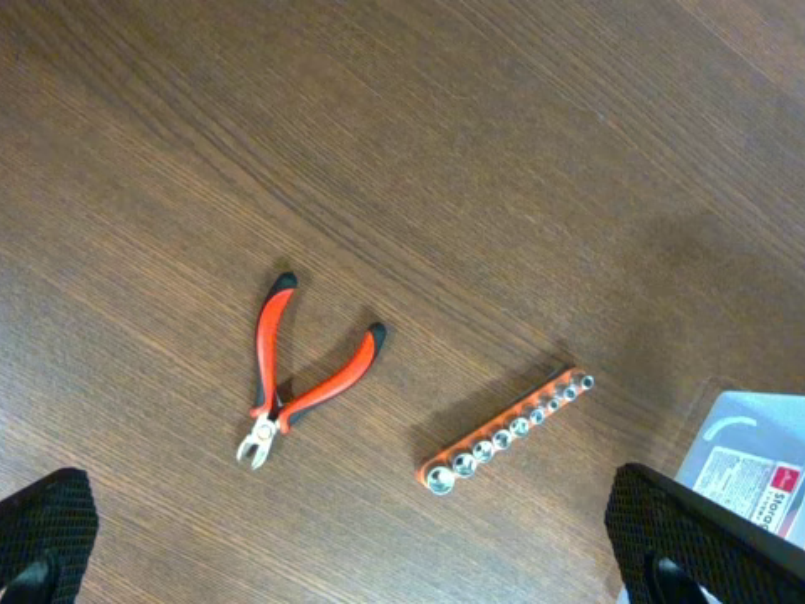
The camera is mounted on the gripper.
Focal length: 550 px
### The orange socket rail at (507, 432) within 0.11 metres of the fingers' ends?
no

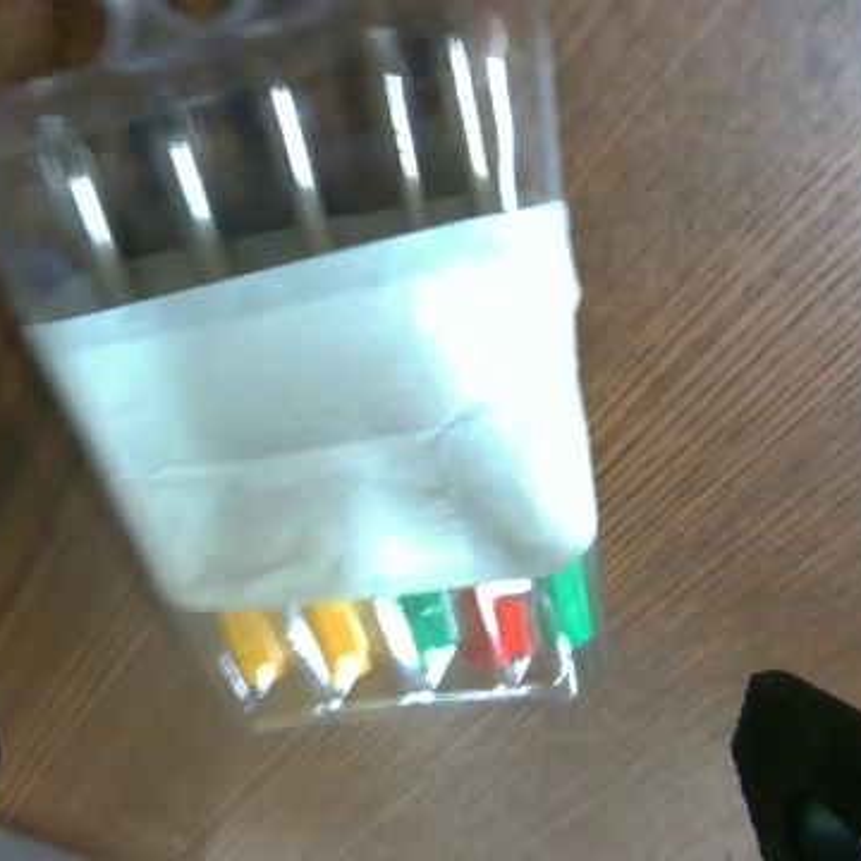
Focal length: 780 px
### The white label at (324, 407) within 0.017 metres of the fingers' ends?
no

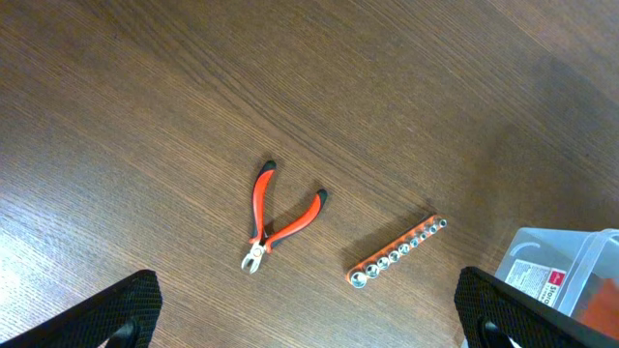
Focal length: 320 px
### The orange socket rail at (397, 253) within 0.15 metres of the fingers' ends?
no

